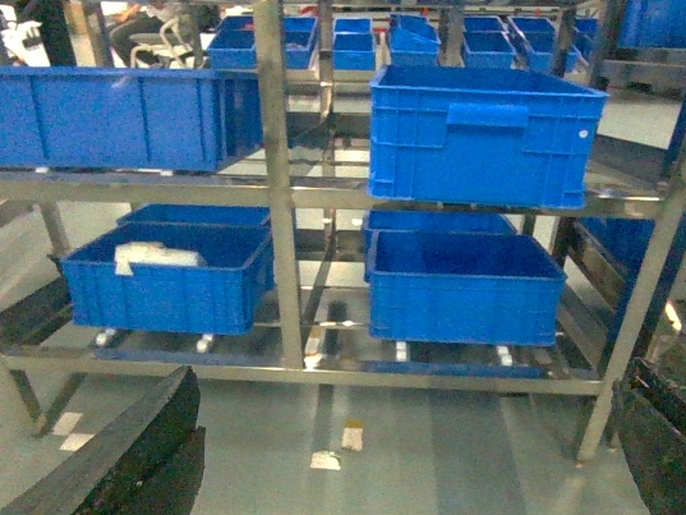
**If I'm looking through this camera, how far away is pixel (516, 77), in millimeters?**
About 1039 mm.

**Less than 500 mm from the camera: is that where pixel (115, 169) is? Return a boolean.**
False

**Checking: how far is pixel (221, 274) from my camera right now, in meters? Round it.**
About 1.12 m.

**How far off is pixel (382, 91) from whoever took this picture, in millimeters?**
About 691 mm.

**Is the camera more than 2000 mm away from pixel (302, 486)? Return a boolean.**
False

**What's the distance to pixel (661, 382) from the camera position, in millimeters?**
About 87 mm.

